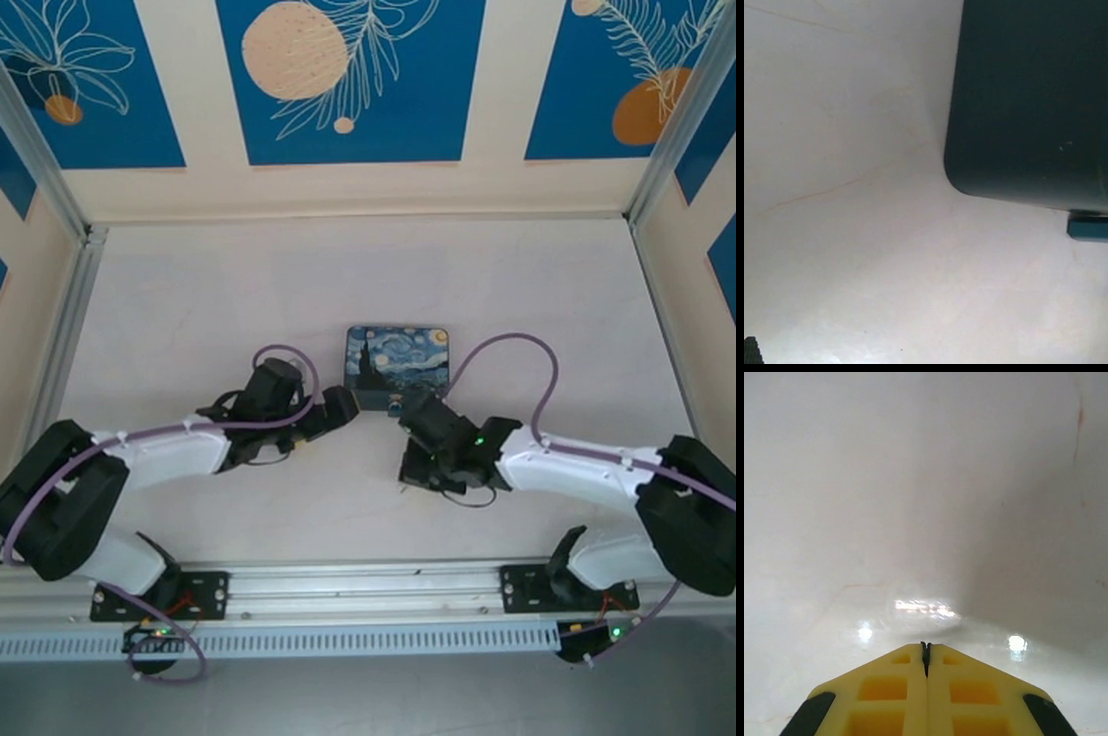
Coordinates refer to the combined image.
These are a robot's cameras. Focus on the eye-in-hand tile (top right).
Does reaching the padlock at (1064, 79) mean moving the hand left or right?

right

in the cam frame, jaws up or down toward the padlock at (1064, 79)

up

